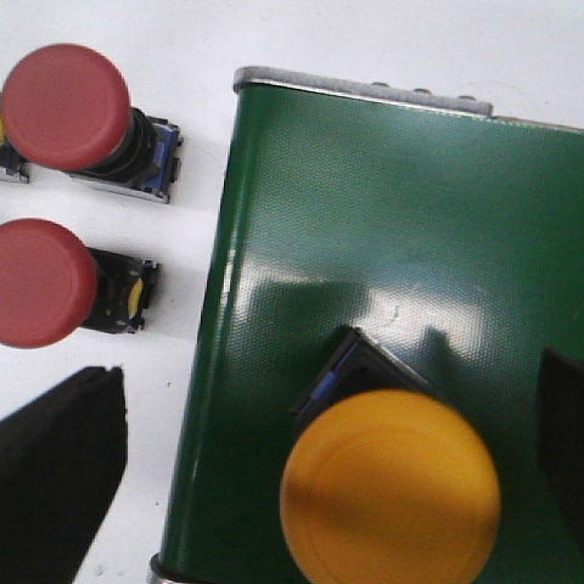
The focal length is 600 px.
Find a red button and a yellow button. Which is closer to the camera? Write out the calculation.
Red button: at (31, 273), depth ≈ 17.4 cm
Yellow button: at (391, 489), depth ≈ 11.5 cm
Compare the depths: 11.5 < 17.4
Closer to the camera: yellow button
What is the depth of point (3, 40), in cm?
25.5
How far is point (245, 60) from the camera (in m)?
0.26
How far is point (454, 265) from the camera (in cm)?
18.2
